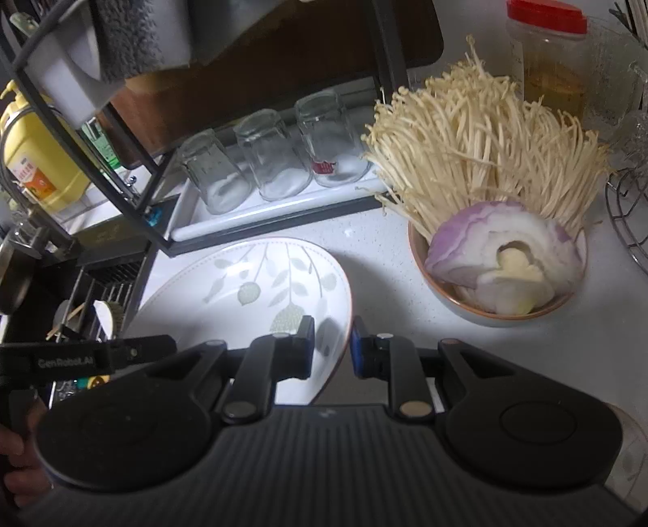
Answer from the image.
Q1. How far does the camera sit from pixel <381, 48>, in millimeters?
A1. 169 mm

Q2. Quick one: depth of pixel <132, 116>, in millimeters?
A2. 281 mm

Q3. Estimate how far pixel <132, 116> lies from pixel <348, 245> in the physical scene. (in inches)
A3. 11.7 in

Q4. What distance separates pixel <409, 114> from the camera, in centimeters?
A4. 16.3 cm

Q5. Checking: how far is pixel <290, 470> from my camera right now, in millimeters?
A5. 39 mm

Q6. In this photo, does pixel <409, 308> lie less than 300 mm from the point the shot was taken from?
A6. Yes

